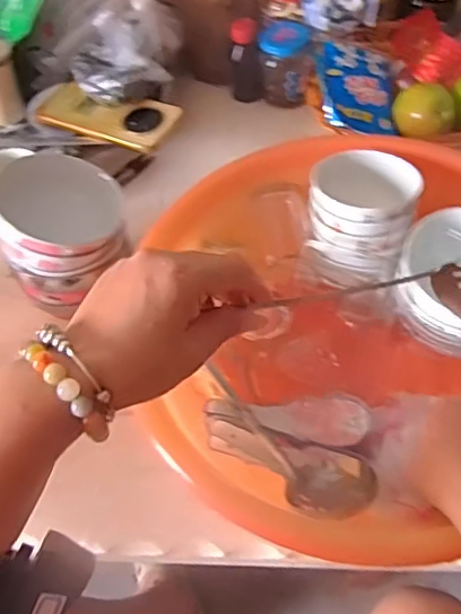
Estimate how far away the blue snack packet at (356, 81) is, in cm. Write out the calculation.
Edge pixels: (356, 43), (356, 132)
Physical size ≈ 10.2 cm
Size in pixels = 132 − 43 = 89 px
Focal length ≈ 630 px
Distance = focal length × physical size / size in pixels = 630 × 10.2 / 89 = 72.2 cm
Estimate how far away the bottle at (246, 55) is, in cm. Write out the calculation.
Edge pixels: (242, 17), (248, 103)
Physical size ≈ 11.0 cm
Size in pixels = √((248 − 242)² + (103 − 17)²) = 86 px
Distance = focal length × physical size / size in pixels = 630 × 11.0 / 86 = 80.6 cm
